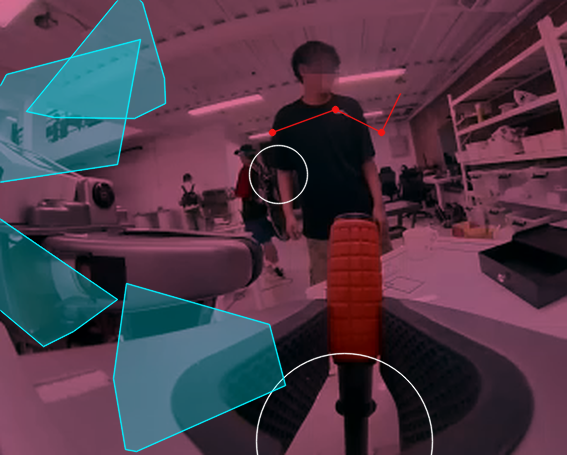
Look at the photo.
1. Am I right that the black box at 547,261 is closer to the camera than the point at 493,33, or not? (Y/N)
Y
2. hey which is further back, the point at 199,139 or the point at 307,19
the point at 199,139
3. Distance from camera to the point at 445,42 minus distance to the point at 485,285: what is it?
2.17 m
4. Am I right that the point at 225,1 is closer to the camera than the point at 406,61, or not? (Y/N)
Y
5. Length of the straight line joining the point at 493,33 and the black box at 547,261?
3.42 m
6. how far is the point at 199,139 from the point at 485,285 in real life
5.78 m
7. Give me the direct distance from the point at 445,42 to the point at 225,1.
3.19 m
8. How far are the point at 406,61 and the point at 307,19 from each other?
2.21 m
